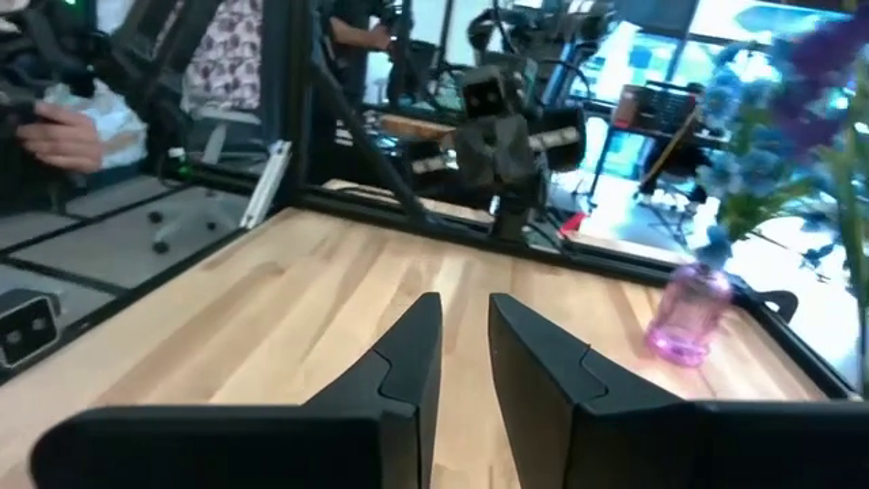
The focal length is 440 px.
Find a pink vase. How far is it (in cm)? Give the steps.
Pixel: (698, 292)
Endpoints: (669, 360), (709, 267)
Size in the image = √((709 - 669)² + (360 - 267)²) = 101 px
Actual size ≈ 11.4 cm
Depth = focal length × actual size / size in the image = 440 × 11.4 / 101 = 49.7 cm
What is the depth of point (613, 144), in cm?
386.5
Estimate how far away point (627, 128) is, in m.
3.751
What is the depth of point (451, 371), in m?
0.419
